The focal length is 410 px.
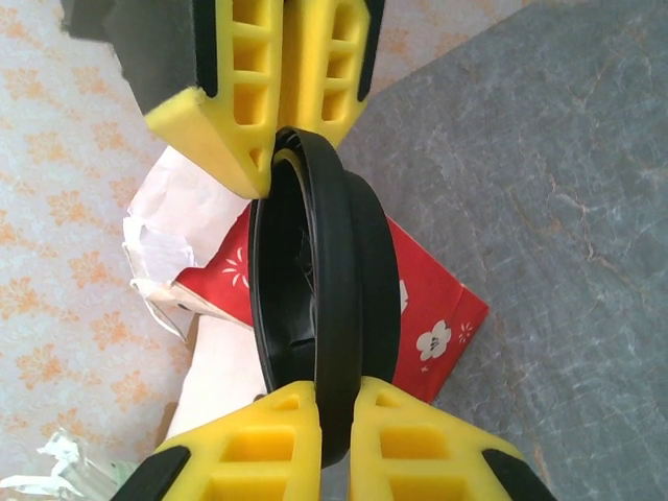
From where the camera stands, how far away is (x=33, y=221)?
568mm

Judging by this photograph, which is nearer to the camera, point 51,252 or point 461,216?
point 461,216

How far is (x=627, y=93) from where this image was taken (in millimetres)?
375

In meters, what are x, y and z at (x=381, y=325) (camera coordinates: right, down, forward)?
(0.012, 0.017, 0.094)

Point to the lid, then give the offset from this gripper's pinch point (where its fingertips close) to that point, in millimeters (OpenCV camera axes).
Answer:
(335, 292), offset (0, -27, -16)

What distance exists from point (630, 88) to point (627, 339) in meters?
0.24

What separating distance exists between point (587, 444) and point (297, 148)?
29.9 cm

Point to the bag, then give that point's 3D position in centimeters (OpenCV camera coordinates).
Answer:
[432, 308], at (8.1, 4.4, 31.9)

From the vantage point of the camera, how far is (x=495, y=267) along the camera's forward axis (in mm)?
389

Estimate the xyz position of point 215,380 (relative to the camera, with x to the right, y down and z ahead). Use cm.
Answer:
(-15.5, 17.6, 55.9)

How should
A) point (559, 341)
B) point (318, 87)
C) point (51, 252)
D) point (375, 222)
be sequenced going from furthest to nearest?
point (51, 252)
point (559, 341)
point (318, 87)
point (375, 222)

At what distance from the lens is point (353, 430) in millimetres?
69

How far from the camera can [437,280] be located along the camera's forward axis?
319 mm

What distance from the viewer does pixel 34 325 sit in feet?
1.78

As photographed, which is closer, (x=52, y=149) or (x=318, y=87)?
(x=318, y=87)

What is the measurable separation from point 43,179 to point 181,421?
39.8cm

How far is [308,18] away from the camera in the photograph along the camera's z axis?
117mm

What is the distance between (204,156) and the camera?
117 mm

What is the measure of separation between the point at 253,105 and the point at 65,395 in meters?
0.60
